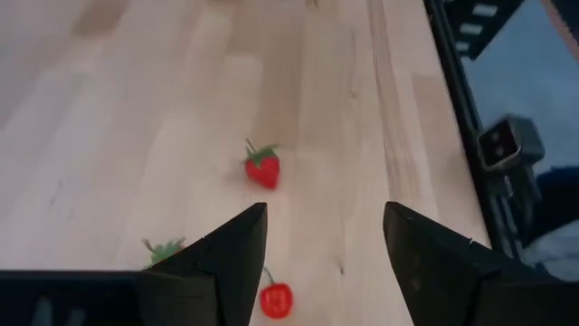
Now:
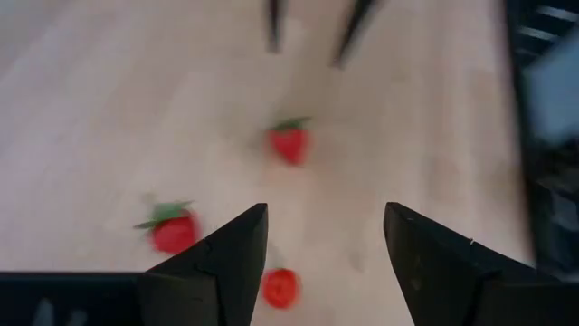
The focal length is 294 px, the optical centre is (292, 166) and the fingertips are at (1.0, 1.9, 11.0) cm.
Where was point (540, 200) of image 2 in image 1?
[490, 181]
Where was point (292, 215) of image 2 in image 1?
[278, 234]
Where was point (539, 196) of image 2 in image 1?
[487, 178]
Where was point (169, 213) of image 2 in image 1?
[165, 253]
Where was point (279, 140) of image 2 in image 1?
[255, 169]
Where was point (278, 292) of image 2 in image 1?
[274, 304]
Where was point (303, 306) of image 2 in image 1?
[298, 315]
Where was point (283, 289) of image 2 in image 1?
[279, 301]
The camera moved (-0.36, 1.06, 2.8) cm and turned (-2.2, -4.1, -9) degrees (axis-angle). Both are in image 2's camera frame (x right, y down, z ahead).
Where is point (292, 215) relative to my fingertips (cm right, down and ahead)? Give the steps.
Same point in image 1: (278, 234)
Lens distortion: small
With the camera's turn undone = (278, 234) rotated by (2.2, 4.1, 9) degrees = (290, 221)
Parallax in y = 221 - 215 = 6 px, too small to triangulate
Depth: about 23.0 cm
Right of the camera = (x - centre x) * depth / focal length = (292 - 292) * 23.0 / 294 = 0.0 cm
Down from the camera = (y - centre y) * depth / focal length = (215 - 166) * 23.0 / 294 = 3.8 cm
Offset = (right, down, depth) - fingertips = (0.0, 3.8, 23.0) - (1.0, 1.9, 11.0) = (-1.0, 1.9, 12.0) cm
Is that point where the fingertips would close? no
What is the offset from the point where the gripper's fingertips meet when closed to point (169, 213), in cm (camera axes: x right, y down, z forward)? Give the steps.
Same point in image 1: (165, 253)
Lens distortion: small, but there's too little parallax to triangulate reliably
Depth: about 20.2 cm
Right of the camera = (x - centre x) * depth / focal length = (169 - 292) * 20.2 / 294 = -8.5 cm
Down from the camera = (y - centre y) * depth / focal length = (213 - 166) * 20.2 / 294 = 3.2 cm
Offset = (right, down, depth) - fingertips = (-8.5, 3.2, 20.2) - (1.0, 1.9, 11.0) = (-9.5, 1.3, 9.2) cm
Is that point where the fingertips would close? no
